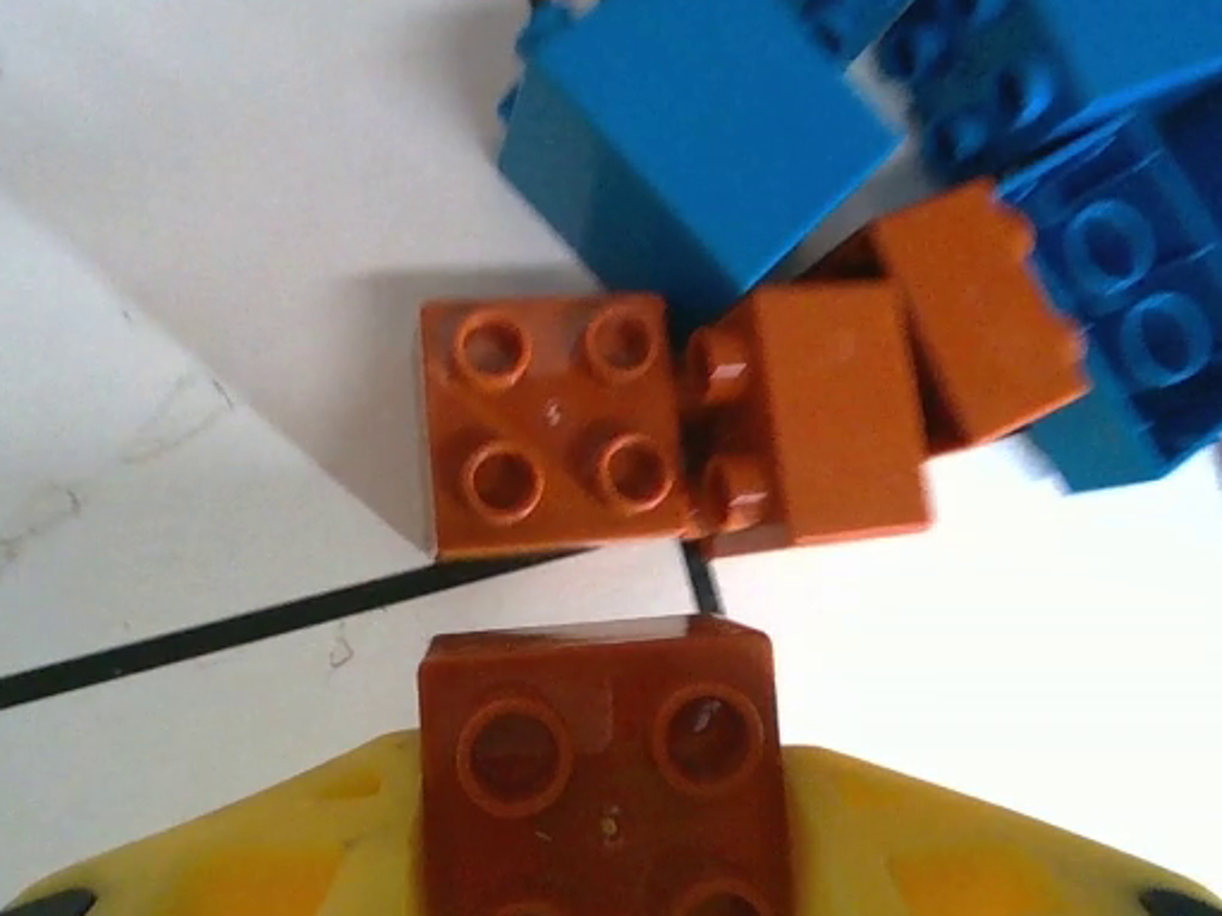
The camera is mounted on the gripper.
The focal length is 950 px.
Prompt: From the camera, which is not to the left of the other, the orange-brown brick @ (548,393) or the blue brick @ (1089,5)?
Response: the blue brick

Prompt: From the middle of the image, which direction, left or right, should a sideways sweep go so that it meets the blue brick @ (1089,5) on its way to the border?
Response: right

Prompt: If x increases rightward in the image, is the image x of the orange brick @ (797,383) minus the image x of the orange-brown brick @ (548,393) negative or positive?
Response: positive

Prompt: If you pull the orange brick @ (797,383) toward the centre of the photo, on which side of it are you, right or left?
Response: left

